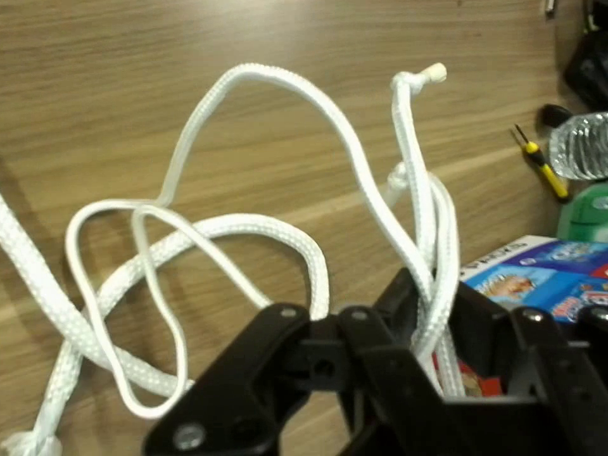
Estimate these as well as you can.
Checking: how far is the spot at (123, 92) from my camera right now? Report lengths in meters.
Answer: 0.302 meters, roughly.
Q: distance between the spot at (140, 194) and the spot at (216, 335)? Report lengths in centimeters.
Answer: Close to 11.1 centimeters.
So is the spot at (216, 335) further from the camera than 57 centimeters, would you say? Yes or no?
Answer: No.
